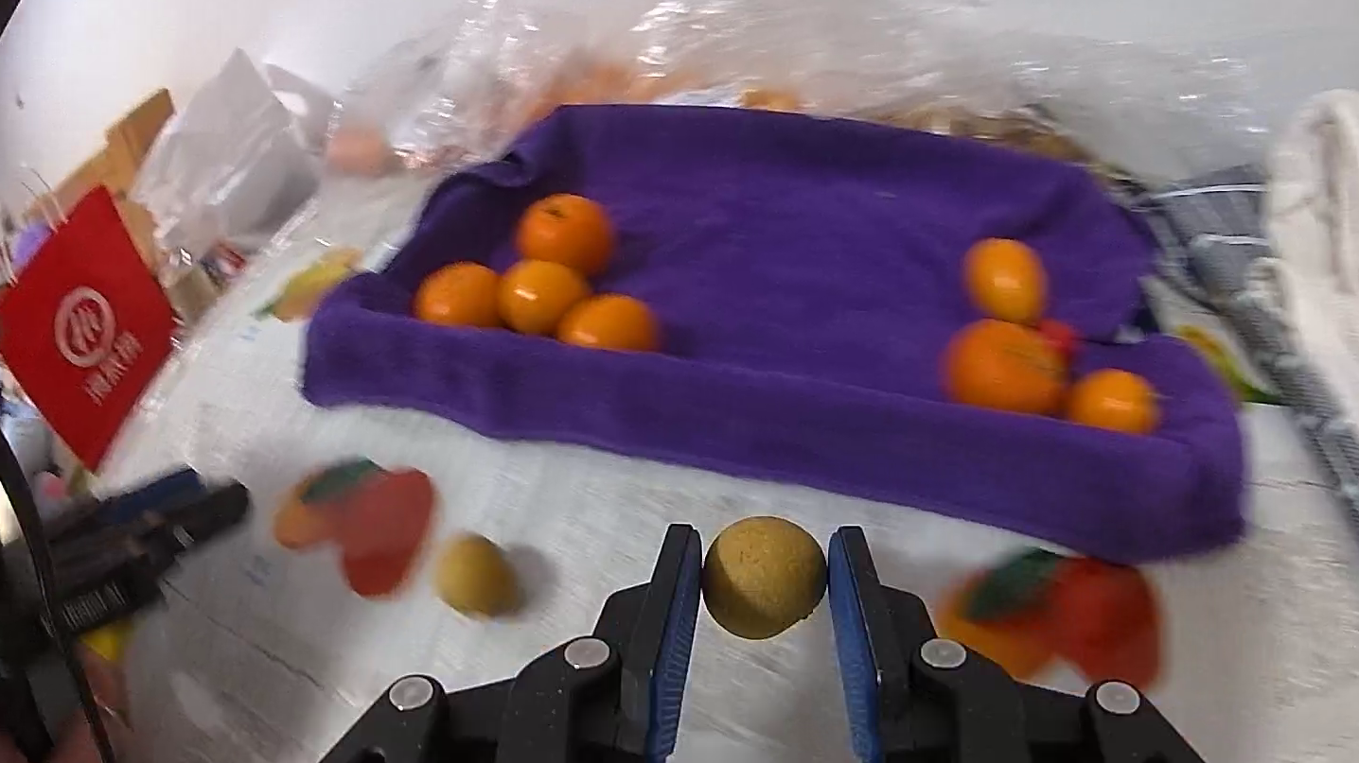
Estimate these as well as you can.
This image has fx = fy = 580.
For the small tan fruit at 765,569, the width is 25 millimeters.
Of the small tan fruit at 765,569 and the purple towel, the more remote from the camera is the purple towel.
